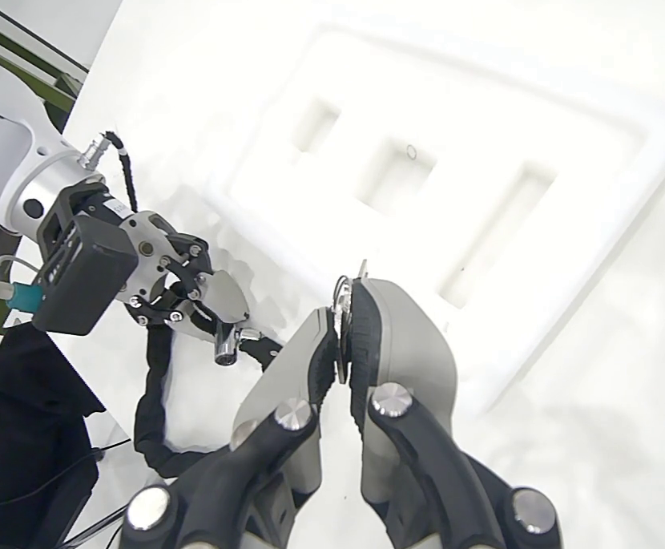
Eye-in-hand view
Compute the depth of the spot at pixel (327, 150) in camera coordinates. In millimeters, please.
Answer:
318 mm
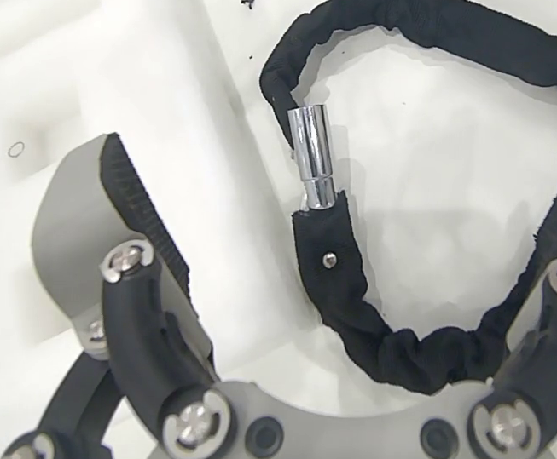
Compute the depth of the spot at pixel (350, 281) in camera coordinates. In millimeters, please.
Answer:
192 mm
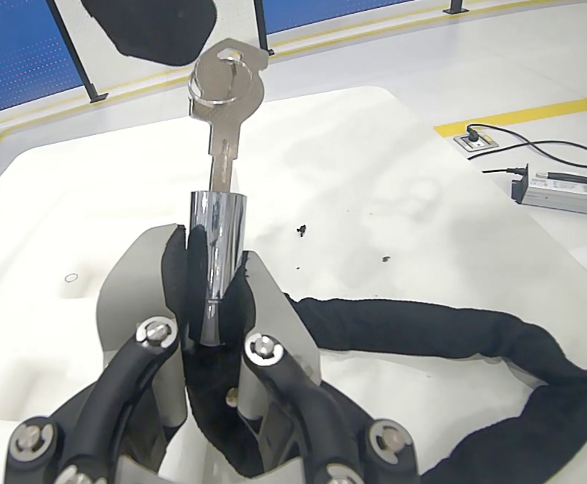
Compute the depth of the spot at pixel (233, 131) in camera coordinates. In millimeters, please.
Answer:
117 mm
